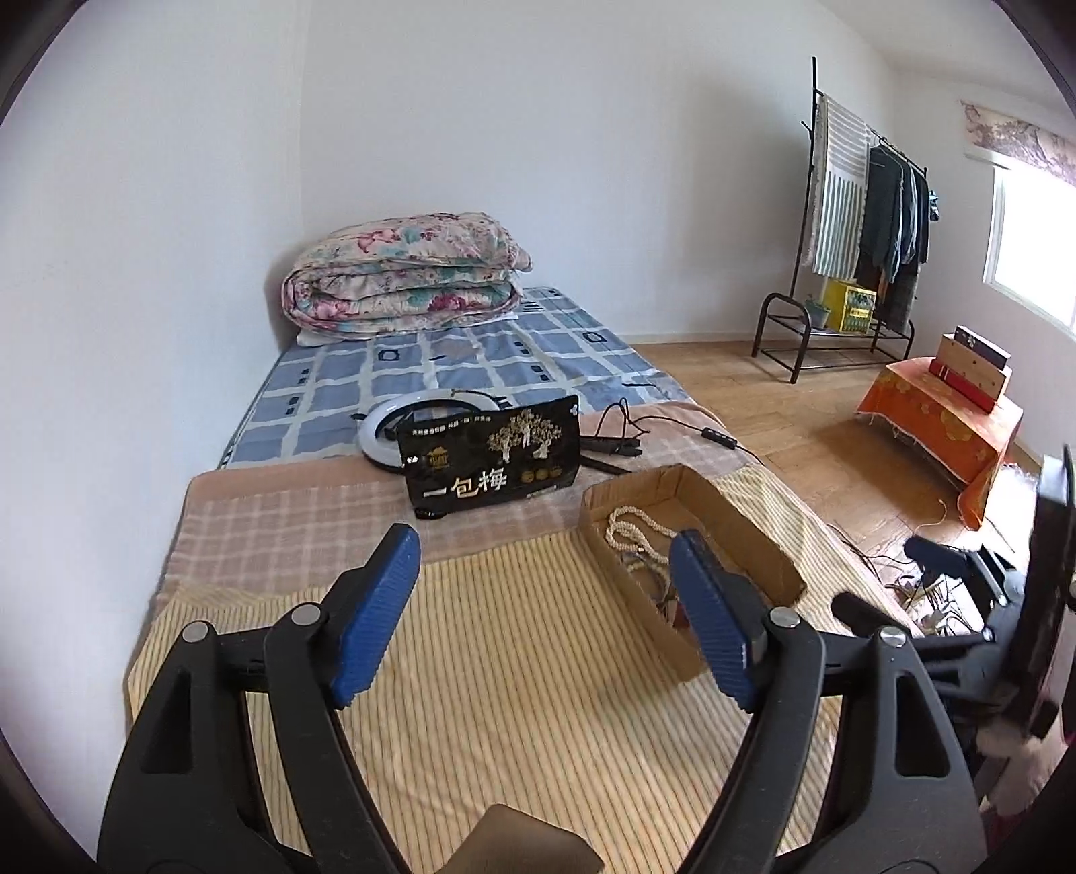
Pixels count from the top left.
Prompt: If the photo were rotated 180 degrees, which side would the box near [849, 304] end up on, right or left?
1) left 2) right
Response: 1

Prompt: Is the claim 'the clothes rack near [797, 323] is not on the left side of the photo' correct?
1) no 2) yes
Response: 2

